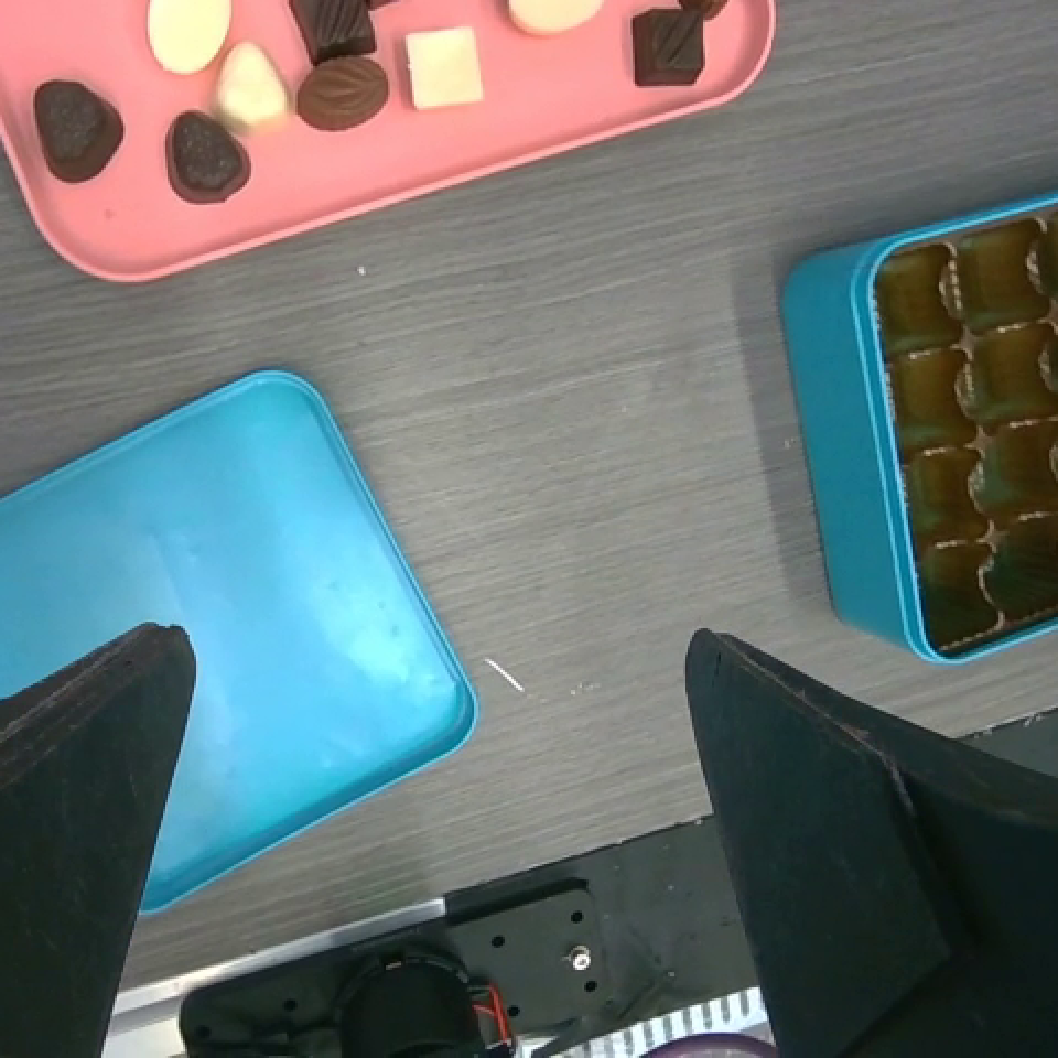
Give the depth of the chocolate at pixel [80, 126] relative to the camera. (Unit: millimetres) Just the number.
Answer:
311
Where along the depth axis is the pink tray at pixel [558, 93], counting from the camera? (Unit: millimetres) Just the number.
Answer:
353
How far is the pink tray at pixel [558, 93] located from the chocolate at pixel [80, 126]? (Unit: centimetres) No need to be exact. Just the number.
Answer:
19
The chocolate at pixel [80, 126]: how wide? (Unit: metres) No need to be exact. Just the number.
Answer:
0.03
